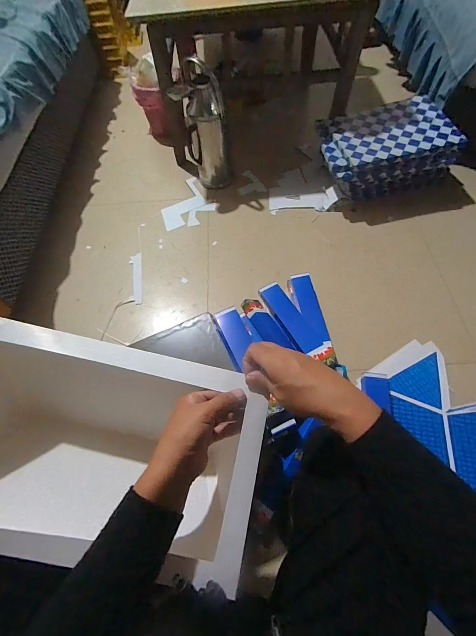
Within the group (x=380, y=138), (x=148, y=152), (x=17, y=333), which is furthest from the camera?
(x=148, y=152)

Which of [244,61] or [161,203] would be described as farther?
[244,61]

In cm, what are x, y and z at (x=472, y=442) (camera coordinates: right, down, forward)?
(59.7, 31.7, 74.1)

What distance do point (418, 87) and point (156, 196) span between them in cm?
129.3

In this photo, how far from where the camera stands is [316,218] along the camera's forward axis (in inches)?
45.81

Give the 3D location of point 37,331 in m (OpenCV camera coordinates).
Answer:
(-0.263, 0.018, 0.382)

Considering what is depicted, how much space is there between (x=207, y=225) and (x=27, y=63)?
31.87 inches

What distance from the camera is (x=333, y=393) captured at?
0.986 ft

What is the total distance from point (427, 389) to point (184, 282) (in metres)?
0.83

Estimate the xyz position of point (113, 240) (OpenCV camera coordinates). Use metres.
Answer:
(-0.494, -0.306, 1.151)

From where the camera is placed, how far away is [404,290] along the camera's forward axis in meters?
0.98

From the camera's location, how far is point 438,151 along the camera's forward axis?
1031 millimetres

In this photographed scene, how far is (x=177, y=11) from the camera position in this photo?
3.578 ft

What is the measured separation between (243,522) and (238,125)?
5.415ft

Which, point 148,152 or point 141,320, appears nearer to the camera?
point 141,320

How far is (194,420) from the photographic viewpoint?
1.053 feet

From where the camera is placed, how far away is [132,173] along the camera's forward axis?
135.2 cm

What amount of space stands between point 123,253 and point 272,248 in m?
0.57

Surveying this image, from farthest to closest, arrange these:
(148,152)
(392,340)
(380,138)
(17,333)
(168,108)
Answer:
(148,152), (168,108), (380,138), (392,340), (17,333)

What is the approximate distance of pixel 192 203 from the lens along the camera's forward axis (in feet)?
4.04

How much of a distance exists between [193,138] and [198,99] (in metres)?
0.14

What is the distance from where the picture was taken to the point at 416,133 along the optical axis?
104.4 centimetres

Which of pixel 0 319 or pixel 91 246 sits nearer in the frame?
pixel 0 319
